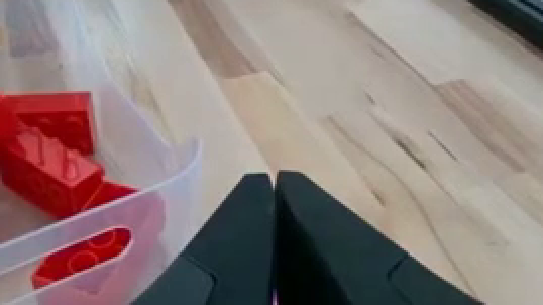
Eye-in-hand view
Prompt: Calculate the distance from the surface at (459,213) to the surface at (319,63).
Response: Estimated: 15.8 centimeters.

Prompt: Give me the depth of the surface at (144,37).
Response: Roughly 48.9 centimeters from the viewpoint.

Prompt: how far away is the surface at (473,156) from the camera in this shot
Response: About 38.7 centimeters.

